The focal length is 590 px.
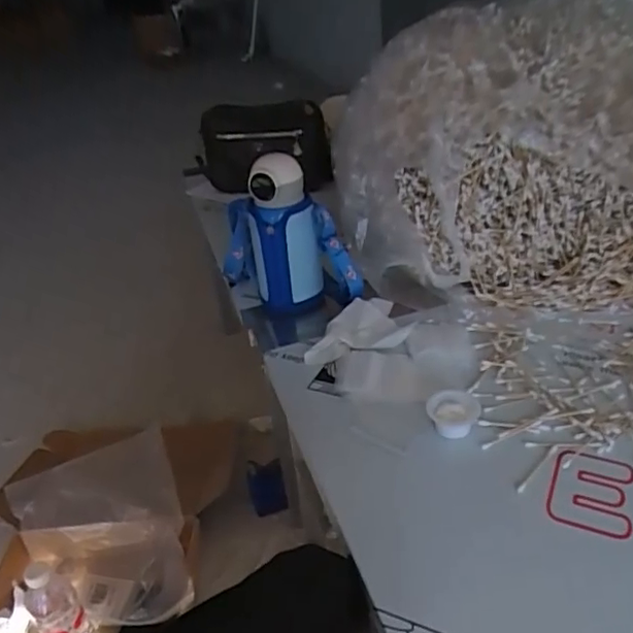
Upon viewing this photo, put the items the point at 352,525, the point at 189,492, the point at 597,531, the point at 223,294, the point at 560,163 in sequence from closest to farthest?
the point at 597,531, the point at 352,525, the point at 560,163, the point at 189,492, the point at 223,294

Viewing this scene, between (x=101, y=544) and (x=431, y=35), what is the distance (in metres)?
0.96

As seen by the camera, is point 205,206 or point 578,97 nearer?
point 578,97

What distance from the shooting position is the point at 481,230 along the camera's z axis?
778mm

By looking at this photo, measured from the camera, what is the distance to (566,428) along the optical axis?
1.929ft

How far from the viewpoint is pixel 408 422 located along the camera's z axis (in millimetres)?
621

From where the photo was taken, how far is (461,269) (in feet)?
2.60

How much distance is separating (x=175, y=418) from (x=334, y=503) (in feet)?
2.91

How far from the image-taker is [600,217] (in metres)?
0.83

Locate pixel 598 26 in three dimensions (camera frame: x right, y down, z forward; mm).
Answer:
(361, -371, 769)

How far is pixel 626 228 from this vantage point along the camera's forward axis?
802mm

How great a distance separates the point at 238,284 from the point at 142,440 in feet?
1.24

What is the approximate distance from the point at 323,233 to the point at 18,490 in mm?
711

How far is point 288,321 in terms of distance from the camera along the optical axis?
0.82 metres

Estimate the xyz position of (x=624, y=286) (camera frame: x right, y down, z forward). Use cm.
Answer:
(40.1, -3.9, 76.6)

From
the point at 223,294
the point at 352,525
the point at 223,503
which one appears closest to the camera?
the point at 352,525

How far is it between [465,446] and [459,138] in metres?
0.41

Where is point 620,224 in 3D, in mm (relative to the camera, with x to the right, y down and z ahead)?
(414, -125, 806)

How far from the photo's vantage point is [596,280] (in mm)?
776

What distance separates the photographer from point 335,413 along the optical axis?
65.7 cm

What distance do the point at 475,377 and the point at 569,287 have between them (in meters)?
0.22

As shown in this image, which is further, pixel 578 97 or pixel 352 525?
pixel 578 97

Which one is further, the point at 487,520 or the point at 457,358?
the point at 457,358
